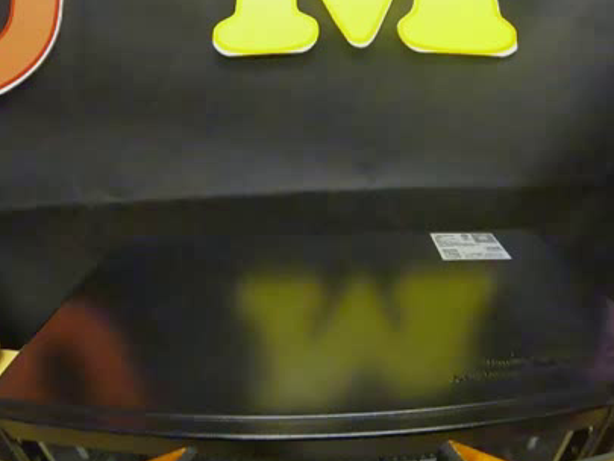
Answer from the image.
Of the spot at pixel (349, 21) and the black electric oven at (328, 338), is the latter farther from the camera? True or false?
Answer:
False
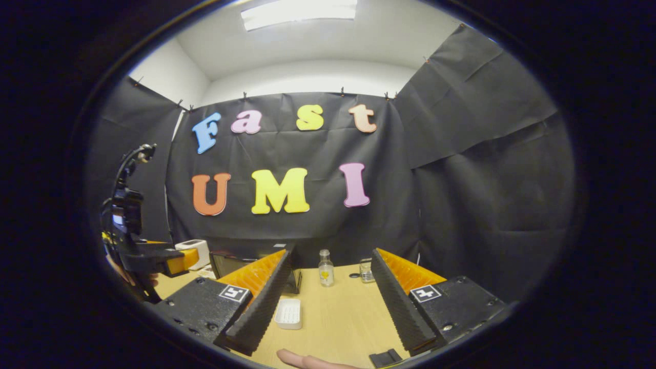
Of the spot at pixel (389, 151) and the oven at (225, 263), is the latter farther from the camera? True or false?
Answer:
False
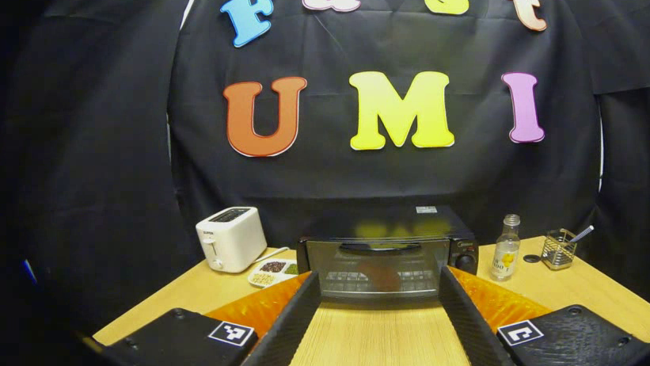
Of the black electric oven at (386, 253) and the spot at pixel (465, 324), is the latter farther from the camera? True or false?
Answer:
False
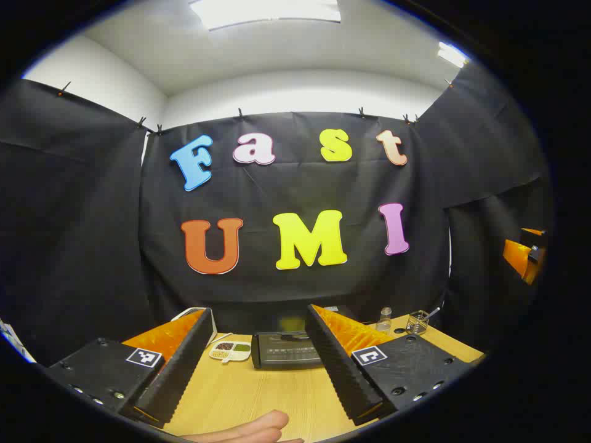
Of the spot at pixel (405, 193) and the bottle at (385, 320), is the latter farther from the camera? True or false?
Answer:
False
